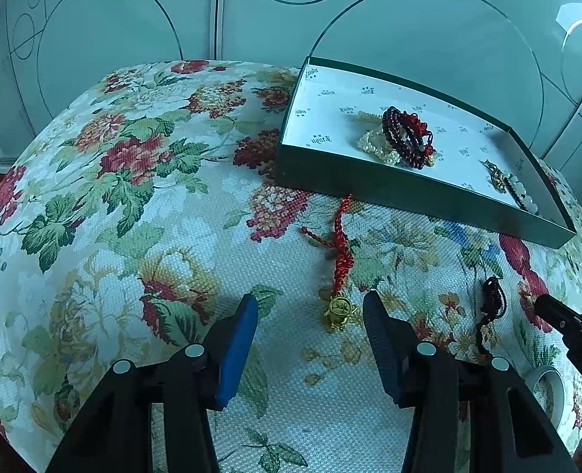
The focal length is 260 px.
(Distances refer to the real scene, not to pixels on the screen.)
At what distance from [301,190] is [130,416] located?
6.46 inches

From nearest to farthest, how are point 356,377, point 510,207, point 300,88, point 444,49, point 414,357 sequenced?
point 414,357
point 356,377
point 510,207
point 300,88
point 444,49

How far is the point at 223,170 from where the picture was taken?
185 mm

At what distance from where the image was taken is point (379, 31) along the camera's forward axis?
0.949 feet

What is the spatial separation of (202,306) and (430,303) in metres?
0.133

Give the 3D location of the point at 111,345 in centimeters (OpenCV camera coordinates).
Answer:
(-9.9, 5.8, 10.7)

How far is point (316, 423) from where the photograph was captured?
0.100m

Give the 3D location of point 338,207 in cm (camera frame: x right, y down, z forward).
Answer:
(3.3, -2.0, 17.6)

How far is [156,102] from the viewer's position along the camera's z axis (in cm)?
24.4

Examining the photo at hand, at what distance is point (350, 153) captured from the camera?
0.692ft

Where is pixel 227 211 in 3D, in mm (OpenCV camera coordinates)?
(-41, -16, 164)

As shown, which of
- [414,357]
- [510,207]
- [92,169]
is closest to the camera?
[414,357]

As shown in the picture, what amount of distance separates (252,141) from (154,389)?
19.3 centimetres

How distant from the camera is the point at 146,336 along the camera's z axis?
0.114 m

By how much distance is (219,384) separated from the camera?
0.068 m

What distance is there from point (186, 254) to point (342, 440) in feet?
0.430

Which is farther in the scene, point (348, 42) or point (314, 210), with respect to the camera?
point (348, 42)

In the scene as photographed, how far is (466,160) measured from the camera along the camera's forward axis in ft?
0.791

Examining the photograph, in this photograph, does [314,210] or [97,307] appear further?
[314,210]

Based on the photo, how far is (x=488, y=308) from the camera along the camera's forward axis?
0.134 metres

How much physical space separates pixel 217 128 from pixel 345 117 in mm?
130

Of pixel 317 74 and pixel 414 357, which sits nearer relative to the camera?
pixel 414 357

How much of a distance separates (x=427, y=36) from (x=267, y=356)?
45.7 centimetres
